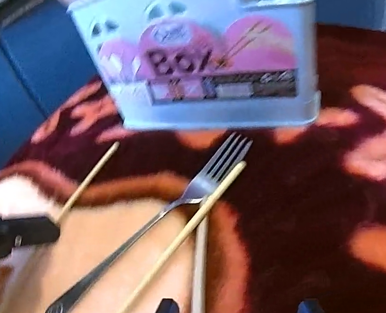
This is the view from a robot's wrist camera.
Between the fork at (202, 187) and pixel (333, 227), the one lying at greater depth is the fork at (202, 187).
In this image, the depth of pixel (220, 53) is roughly 20.5 centimetres.
Between the box at (207, 64) and pixel (158, 293), the one lying at greater depth is the box at (207, 64).
From where the picture was taken, pixel (302, 15) is about 17.0 centimetres away.
From the lens, pixel (276, 92) is about 21.5 centimetres away.
From the look of it, pixel (269, 56) is 19.6 centimetres from the camera.
Pixel (247, 81) sits 21.6 centimetres from the camera.
